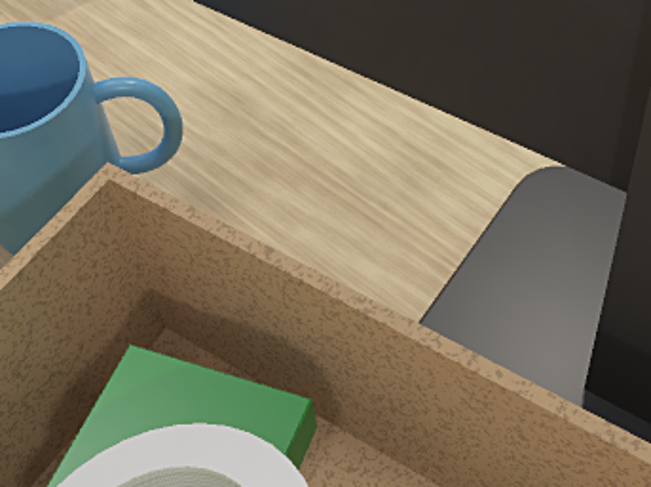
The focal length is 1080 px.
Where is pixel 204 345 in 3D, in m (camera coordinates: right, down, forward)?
(-0.058, 0.048, 0.522)

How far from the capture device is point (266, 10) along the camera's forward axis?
18.40 inches

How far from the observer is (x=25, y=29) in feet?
1.743

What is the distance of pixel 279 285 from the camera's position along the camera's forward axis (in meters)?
0.418

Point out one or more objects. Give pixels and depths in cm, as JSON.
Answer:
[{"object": "monitor", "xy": [541, 25], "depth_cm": 37.4}, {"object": "mug", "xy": [44, 152], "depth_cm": 50.3}]

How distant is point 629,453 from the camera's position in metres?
0.355

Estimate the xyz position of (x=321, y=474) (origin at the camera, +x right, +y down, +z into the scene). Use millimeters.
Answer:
(-1, 102, 485)

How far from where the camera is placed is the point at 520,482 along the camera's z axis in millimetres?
422

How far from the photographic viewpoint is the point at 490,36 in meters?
0.395

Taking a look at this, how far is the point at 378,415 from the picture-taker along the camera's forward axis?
458 millimetres

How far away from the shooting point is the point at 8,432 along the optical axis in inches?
18.09

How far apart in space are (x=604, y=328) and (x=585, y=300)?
7.4cm
